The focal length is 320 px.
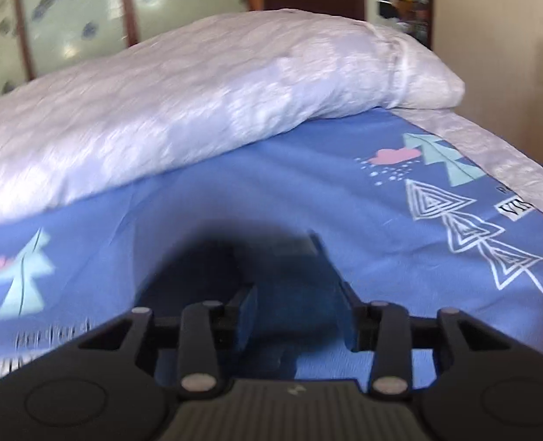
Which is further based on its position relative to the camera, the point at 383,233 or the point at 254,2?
the point at 254,2

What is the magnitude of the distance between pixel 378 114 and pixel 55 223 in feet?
1.713

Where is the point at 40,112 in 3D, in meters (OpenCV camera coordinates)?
(-0.524, -0.234, 0.564)

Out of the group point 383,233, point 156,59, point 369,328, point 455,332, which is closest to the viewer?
point 455,332

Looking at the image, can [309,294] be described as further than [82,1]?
No

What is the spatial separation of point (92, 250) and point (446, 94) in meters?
0.600

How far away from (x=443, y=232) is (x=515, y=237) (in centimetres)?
9.2

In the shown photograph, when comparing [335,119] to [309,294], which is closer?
[309,294]

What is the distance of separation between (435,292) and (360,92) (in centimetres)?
32.7

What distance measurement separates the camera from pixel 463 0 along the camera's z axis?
3.337 ft

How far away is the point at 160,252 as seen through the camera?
31.7cm

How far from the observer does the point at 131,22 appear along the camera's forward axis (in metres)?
1.320

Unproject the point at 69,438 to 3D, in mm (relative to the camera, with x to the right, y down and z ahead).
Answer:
(-36, 37, 38)

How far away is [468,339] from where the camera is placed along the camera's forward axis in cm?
7.3

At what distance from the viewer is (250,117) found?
422 millimetres

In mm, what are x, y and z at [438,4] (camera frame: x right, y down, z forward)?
(793, -1063, 1173)

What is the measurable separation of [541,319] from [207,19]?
102.1 centimetres

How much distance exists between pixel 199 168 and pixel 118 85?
1.059 feet

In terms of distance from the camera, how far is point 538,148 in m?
0.942

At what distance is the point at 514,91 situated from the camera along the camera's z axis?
0.974 metres

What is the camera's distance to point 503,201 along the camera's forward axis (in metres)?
0.333

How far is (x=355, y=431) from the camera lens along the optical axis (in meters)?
0.044

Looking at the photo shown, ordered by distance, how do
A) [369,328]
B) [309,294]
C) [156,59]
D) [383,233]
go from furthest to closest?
[156,59], [383,233], [309,294], [369,328]
